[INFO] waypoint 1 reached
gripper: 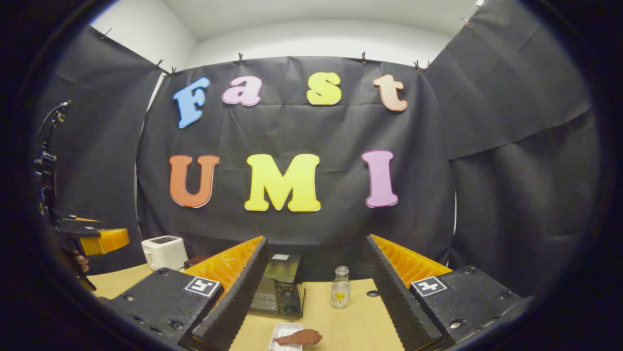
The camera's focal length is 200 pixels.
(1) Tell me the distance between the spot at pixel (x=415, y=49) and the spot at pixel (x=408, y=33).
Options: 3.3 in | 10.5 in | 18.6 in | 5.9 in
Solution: 18.6 in
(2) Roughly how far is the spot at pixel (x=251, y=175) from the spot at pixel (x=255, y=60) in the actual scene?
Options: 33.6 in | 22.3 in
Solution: 33.6 in
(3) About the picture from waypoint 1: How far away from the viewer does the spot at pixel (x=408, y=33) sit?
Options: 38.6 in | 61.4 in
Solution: 61.4 in
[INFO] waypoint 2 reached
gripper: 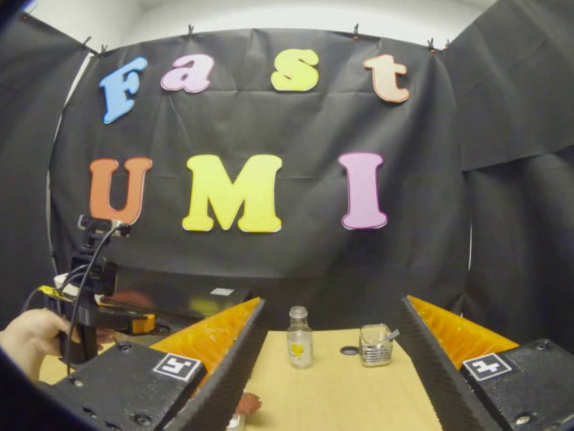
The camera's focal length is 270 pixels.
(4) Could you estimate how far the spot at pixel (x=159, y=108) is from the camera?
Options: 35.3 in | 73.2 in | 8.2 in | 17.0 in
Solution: 35.3 in
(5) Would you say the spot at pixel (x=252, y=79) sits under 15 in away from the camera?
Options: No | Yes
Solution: No
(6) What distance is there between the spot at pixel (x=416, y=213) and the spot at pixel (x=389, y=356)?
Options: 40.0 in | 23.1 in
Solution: 23.1 in
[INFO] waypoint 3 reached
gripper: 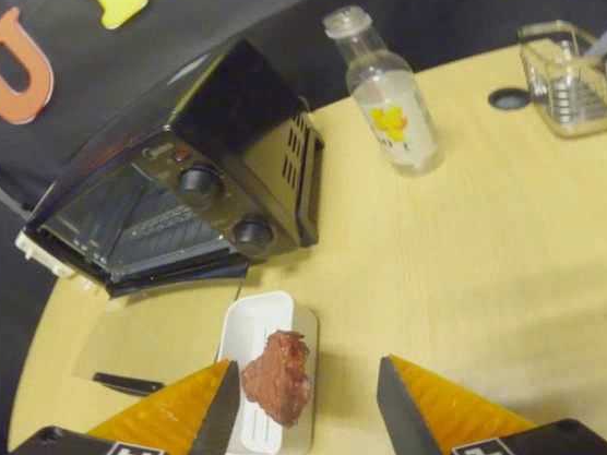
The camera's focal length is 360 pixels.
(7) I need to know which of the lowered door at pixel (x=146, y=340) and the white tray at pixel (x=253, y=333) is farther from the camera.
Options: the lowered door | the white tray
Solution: the lowered door
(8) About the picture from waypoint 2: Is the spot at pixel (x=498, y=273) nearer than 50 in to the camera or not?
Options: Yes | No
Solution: Yes
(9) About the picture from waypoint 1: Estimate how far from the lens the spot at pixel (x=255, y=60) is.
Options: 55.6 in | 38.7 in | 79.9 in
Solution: 38.7 in
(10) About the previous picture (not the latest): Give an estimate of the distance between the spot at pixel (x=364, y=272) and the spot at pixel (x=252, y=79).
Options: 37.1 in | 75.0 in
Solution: 37.1 in
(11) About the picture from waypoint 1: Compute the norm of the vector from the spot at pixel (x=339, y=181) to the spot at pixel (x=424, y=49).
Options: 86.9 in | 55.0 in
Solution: 86.9 in
